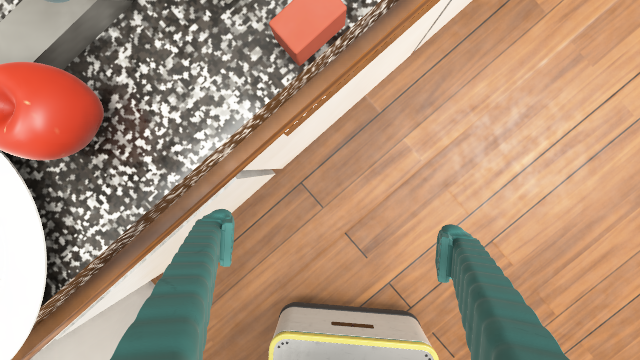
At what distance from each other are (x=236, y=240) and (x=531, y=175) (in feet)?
3.805

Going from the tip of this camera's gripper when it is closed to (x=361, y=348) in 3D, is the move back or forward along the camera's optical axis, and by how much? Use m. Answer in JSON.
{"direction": "forward", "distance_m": 0.624}

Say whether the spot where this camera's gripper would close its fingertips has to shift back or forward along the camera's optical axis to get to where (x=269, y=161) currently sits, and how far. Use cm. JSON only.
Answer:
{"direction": "forward", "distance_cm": 48.3}

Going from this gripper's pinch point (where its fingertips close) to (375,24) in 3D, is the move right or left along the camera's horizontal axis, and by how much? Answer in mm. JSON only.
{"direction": "right", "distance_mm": 40}

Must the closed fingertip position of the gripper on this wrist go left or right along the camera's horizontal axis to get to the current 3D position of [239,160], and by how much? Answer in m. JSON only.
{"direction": "left", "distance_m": 0.094}

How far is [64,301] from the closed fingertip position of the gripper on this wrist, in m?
0.287

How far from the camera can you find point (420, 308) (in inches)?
47.00

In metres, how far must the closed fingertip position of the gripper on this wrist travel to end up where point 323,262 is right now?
0.939

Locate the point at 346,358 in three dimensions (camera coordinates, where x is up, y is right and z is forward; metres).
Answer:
(-0.540, 0.080, 0.924)

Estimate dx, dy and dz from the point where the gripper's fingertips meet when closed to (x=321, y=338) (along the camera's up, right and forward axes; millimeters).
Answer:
(-421, -9, 628)

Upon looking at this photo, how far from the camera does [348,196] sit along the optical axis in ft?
3.883

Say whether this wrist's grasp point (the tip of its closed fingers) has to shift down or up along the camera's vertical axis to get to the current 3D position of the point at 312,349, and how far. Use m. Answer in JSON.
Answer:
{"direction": "down", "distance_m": 0.455}

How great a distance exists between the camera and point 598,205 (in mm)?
1155

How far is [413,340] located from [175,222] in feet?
2.914

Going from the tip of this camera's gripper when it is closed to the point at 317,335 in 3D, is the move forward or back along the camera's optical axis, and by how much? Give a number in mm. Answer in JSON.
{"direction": "forward", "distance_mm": 634}

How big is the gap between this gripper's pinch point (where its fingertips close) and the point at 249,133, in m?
0.133

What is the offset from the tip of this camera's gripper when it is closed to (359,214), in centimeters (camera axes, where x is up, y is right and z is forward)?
(-7.5, 14.0, 88.8)

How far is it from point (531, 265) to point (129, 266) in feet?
4.401

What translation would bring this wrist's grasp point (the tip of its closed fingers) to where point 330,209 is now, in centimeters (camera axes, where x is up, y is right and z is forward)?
(-5.6, 2.7, 89.1)

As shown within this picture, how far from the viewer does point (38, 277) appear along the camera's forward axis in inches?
10.10
